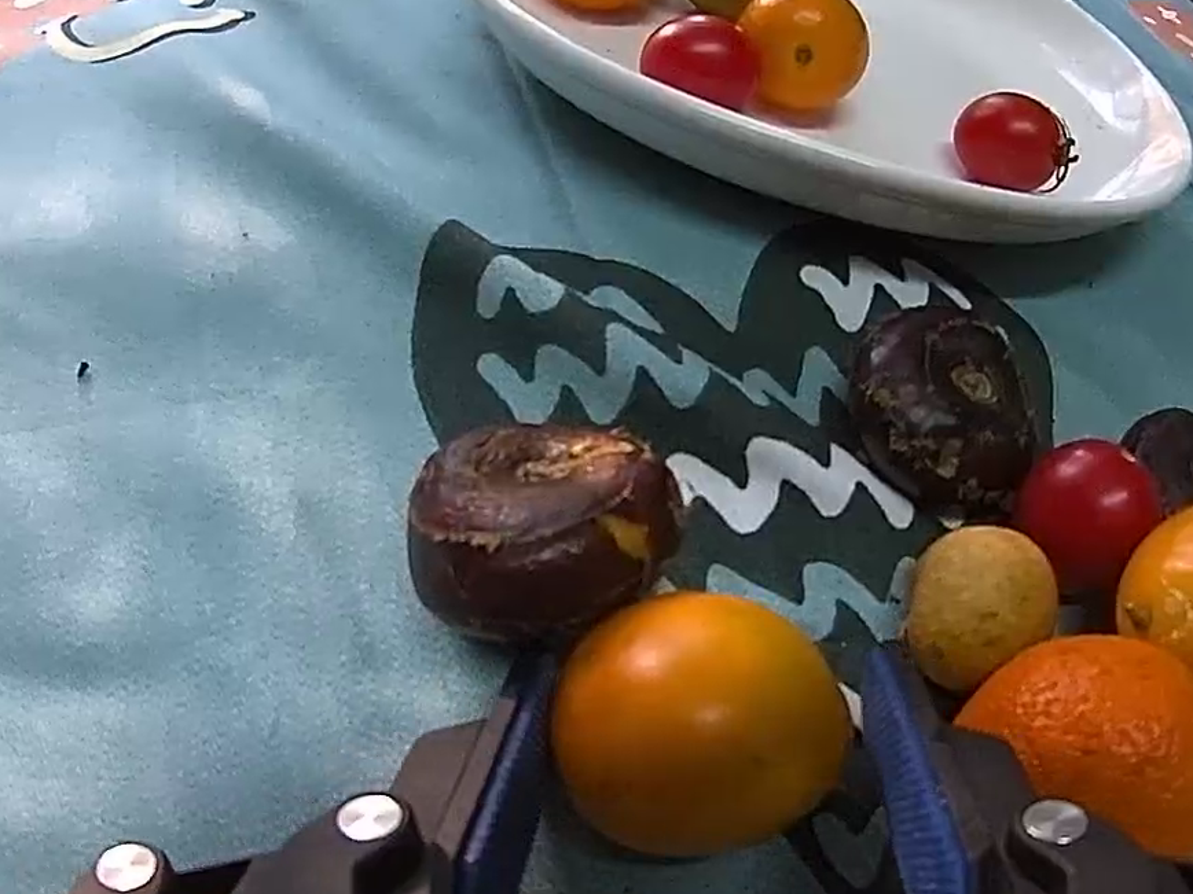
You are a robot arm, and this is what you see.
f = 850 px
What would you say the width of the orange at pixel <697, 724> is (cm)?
Around 3.8 cm
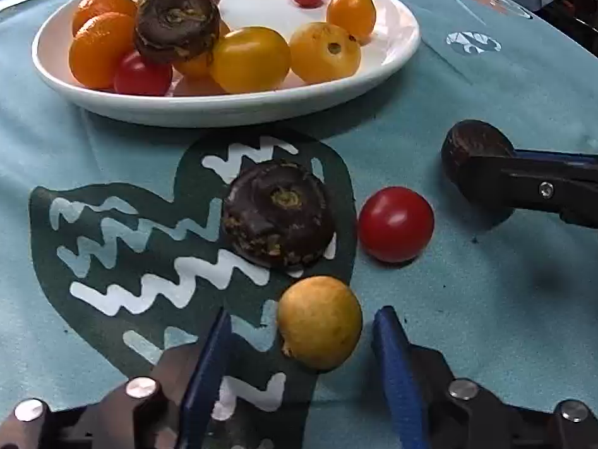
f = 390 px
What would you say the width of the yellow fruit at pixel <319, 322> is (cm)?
Around 2.6 cm
